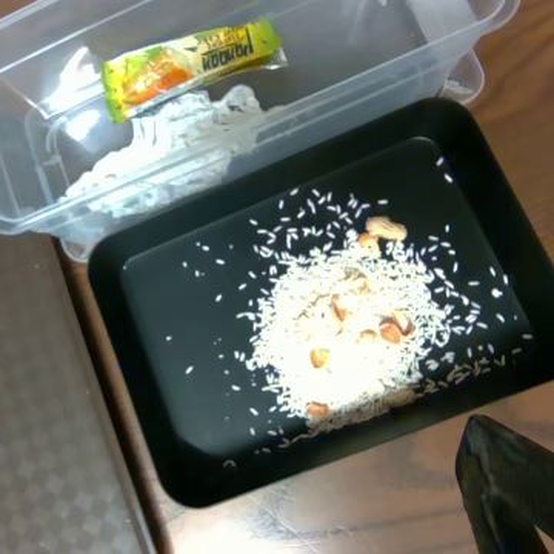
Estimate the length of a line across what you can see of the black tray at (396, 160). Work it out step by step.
Physical size ≈ 27.6 cm
Opposite edges: (126, 378), (528, 224)
Size in the image = √((528 - 126)² + (378 - 224)²) = 430 px
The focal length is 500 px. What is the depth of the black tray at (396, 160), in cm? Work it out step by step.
Depth = focal length × physical size / size in the image = 500 × 27.6 / 430 = 32.1 cm
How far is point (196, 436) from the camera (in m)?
0.35
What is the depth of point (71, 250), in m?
0.38
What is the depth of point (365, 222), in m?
0.35
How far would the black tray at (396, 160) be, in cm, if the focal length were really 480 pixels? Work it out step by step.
Depth = focal length × physical size / size in the image = 480 × 27.6 / 430 = 30.8 cm
